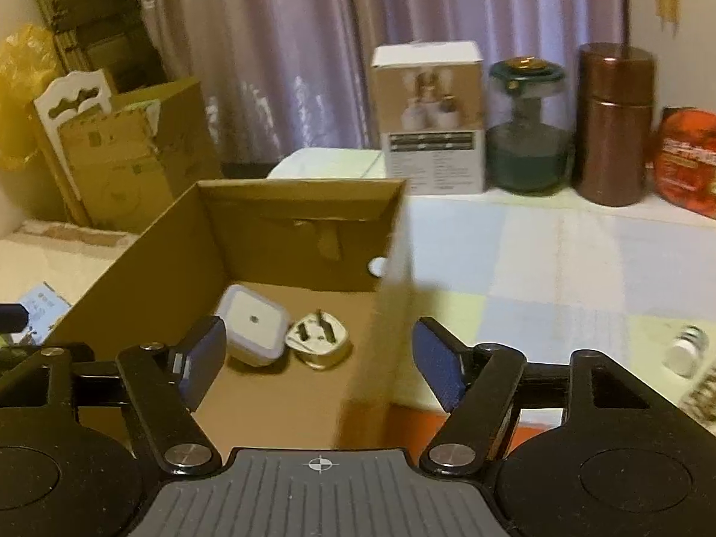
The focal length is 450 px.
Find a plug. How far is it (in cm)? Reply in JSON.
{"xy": [321, 340], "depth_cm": 37.6}
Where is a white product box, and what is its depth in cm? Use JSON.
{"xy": [432, 127], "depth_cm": 53.7}
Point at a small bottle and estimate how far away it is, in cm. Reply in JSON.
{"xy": [688, 346], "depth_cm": 26.5}
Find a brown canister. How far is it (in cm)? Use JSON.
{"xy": [616, 127], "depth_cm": 45.0}
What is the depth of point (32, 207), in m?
1.459
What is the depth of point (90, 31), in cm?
153.3
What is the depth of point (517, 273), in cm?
43.2
